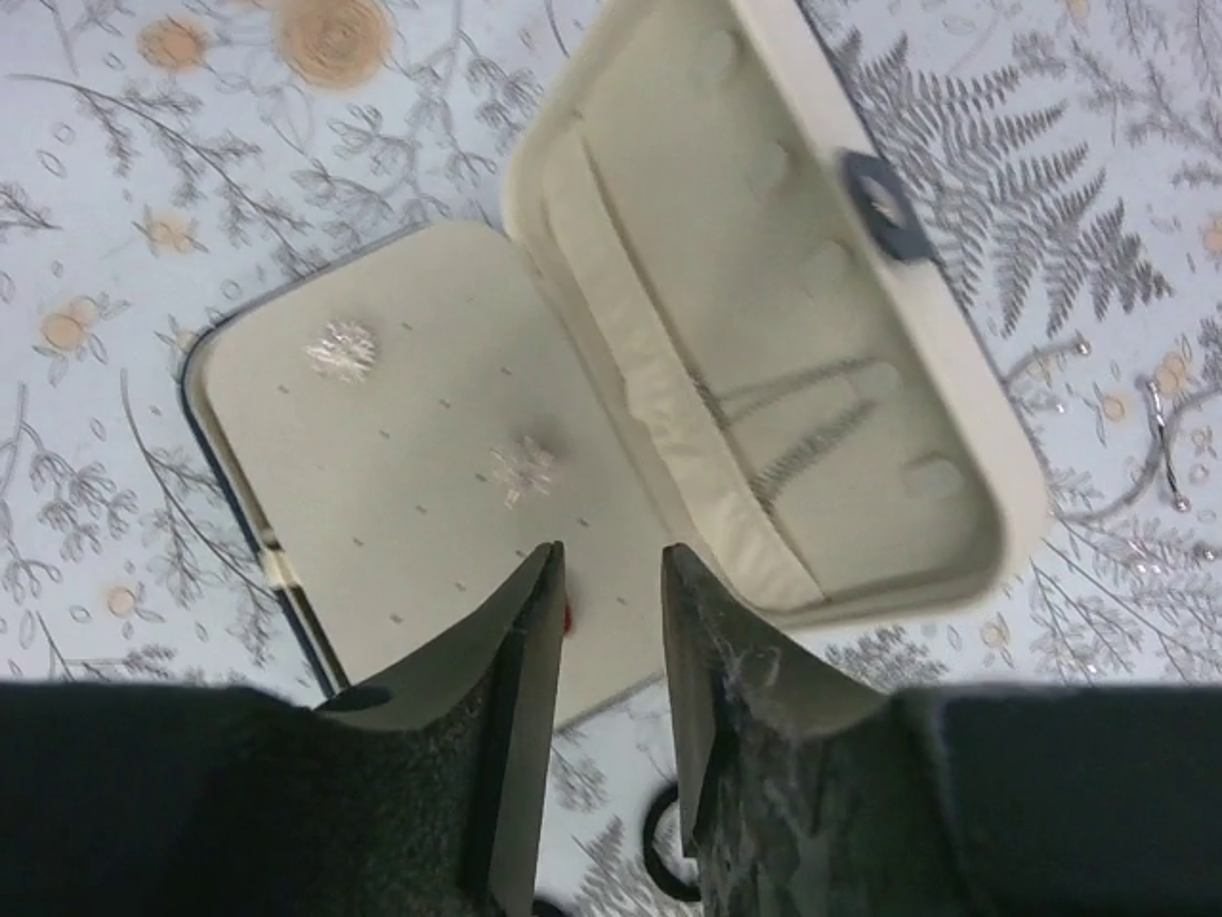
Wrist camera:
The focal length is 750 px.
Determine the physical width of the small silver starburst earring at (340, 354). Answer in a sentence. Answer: Edge to edge, the small silver starburst earring at (340, 354) spans 1.8 centimeters.
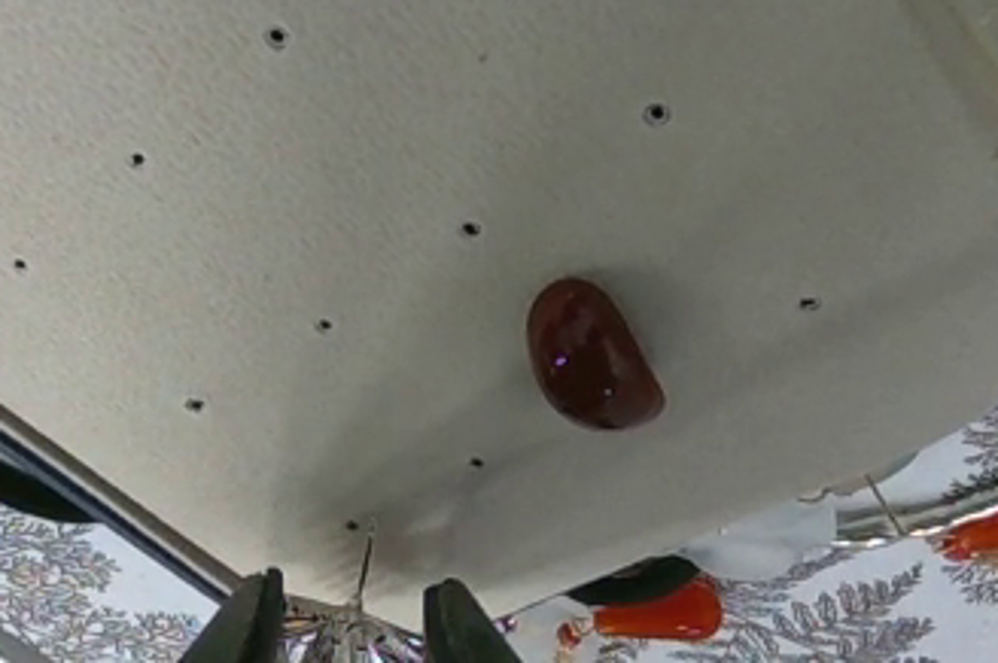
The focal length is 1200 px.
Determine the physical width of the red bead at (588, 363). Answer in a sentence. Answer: Edge to edge, the red bead at (588, 363) spans 1.0 centimeters.
